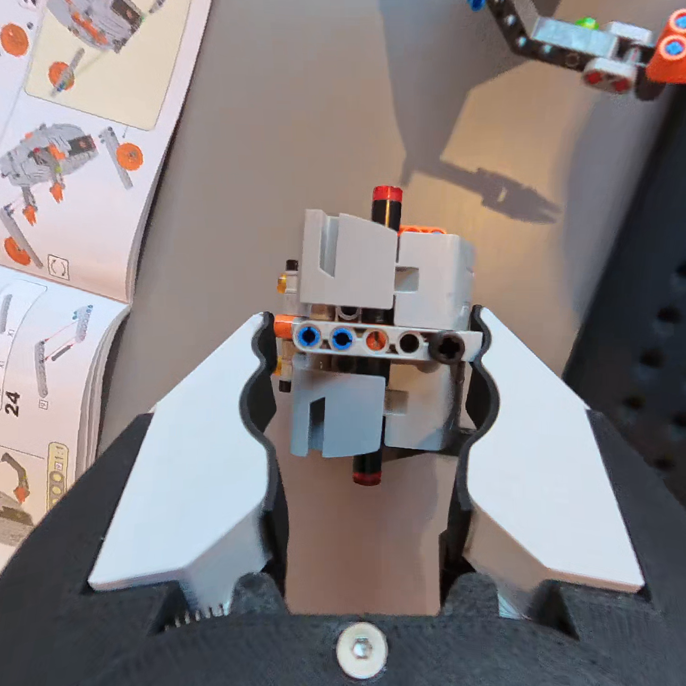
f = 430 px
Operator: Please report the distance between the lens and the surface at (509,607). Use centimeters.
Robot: 7 centimetres.
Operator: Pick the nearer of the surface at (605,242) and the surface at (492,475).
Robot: The surface at (492,475).
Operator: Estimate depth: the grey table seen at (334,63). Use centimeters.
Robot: 22 centimetres.
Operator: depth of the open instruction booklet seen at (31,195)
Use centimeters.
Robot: 23 centimetres.
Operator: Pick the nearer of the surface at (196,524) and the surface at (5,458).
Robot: The surface at (196,524).
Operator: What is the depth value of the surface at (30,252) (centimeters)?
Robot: 23 centimetres.
